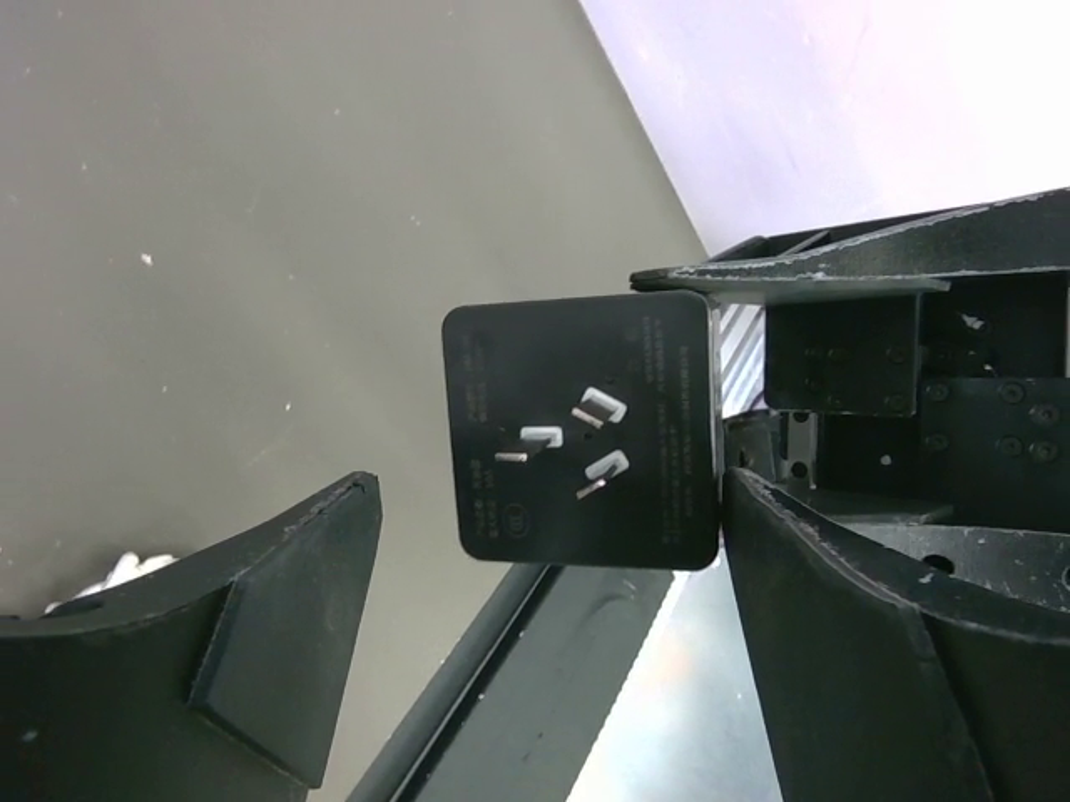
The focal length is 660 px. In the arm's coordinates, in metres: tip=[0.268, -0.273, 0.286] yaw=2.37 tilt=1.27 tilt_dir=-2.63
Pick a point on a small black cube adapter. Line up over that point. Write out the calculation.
Small black cube adapter: at (580, 396)
Where the gripper would land: (547, 485)
Gap right in the image ≈ -0.005 m, after correcting for the viewing angle (in raw pixels, the point is right of the landing spot)
Gap up in the image ≈ 0.018 m
Image right, in the arm's axes = (cos(yaw), sin(yaw)) = (cos(2.37), sin(2.37)) = (-0.717, 0.697)
Image up, in the arm's axes = (-sin(yaw), cos(yaw)) = (-0.697, -0.717)
Move = gap right · image right + gap up · image up = -0.005 · (-0.717, 0.697) + 0.018 · (-0.697, -0.717) = (-0.009, -0.016) m
Target = tip + move = (0.268, -0.273) + (-0.009, -0.016) = (0.259, -0.289) m
Length of the move = √((-0.009)² + (-0.016)²) = 0.018 m
Already lined up (within 0.02 m)? 0.018 < 0.02, so yes
